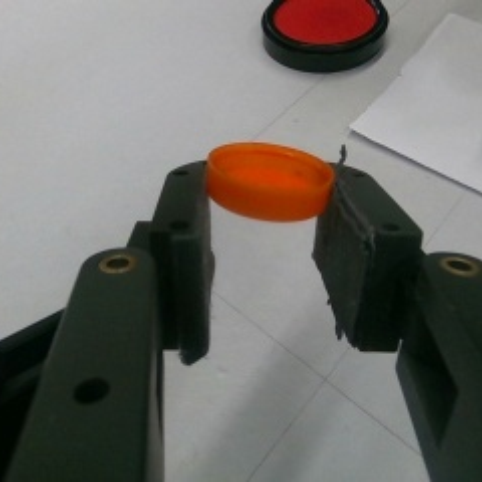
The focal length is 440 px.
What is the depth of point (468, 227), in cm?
17.2
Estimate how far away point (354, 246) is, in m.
0.089
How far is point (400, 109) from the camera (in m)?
0.211
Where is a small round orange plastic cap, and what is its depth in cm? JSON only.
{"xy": [266, 165], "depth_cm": 11.2}
